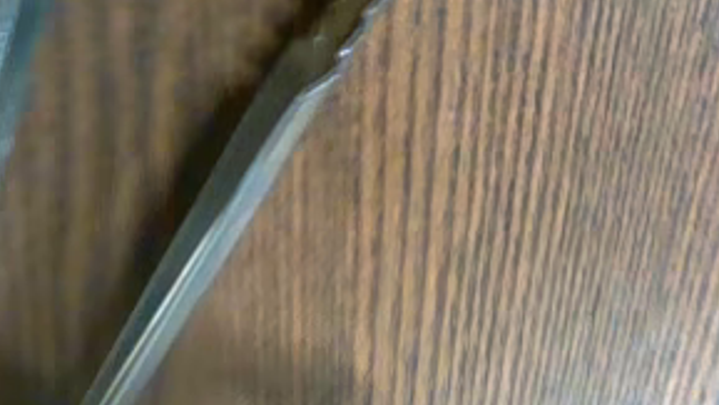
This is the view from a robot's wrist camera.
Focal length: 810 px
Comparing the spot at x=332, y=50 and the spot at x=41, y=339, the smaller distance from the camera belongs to the spot at x=332, y=50.
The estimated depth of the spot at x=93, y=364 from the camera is 12 cm.
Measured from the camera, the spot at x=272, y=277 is 11 cm away.
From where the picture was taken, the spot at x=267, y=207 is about 11 cm away.
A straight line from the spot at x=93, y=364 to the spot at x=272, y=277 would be 3 cm long.
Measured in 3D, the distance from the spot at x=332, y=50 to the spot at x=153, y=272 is 4 cm.
